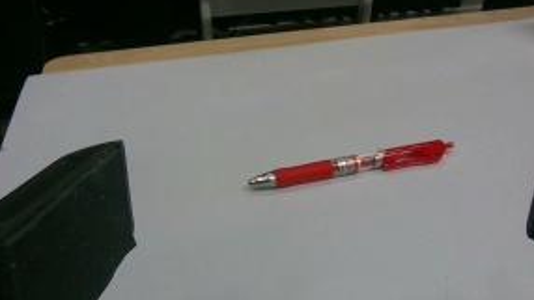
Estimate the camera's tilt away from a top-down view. 54 degrees
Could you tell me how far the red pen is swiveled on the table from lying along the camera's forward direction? 78 degrees
